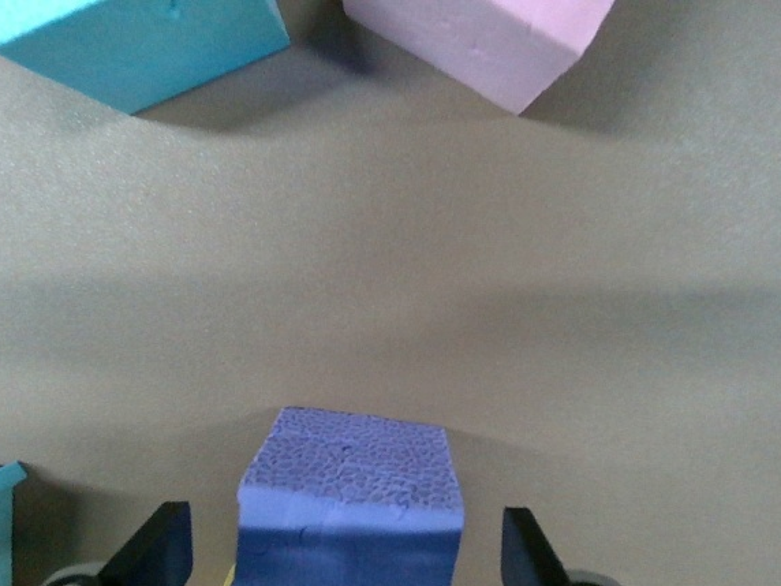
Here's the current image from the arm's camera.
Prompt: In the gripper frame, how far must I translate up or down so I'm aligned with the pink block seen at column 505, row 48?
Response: up by 13.4 cm

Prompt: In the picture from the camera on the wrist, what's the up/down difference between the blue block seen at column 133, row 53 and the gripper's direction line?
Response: up by 13.6 cm

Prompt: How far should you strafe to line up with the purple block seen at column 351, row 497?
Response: right by 0.3 cm

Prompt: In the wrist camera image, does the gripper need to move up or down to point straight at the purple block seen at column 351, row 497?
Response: up

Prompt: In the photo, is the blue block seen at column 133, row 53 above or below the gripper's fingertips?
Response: above

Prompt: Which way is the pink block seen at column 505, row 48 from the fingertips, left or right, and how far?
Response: right by 4.1 cm

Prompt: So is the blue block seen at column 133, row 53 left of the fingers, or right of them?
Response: left

